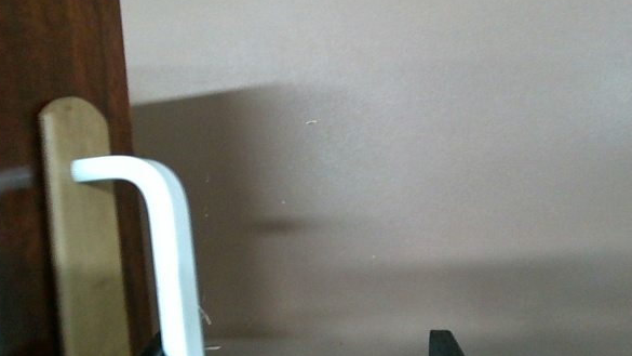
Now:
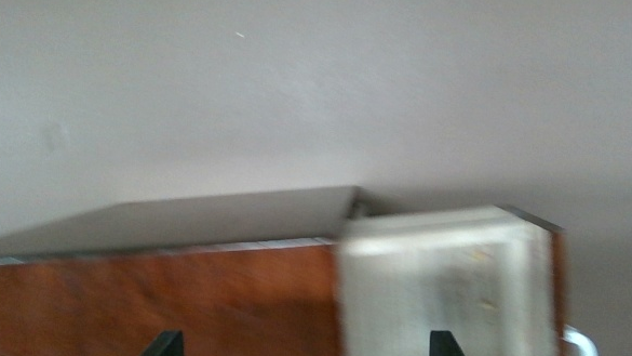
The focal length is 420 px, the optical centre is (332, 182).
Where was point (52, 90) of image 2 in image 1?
out of view
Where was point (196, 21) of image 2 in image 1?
out of view
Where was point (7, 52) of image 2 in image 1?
out of view
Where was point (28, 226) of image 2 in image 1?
out of view
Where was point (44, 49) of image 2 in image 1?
out of view
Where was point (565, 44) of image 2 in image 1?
out of view
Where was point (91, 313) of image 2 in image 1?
out of view
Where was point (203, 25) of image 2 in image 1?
out of view
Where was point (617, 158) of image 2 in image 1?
[404, 10]
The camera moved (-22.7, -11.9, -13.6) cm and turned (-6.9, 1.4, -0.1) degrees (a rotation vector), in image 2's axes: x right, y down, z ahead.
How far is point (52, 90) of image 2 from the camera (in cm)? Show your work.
Match in image 1: out of view, so can't triangulate
Depth by eye ≈ 43.9 cm
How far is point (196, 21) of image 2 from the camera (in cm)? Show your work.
Match in image 1: out of view, so can't triangulate
Depth by eye ≈ 41.5 cm
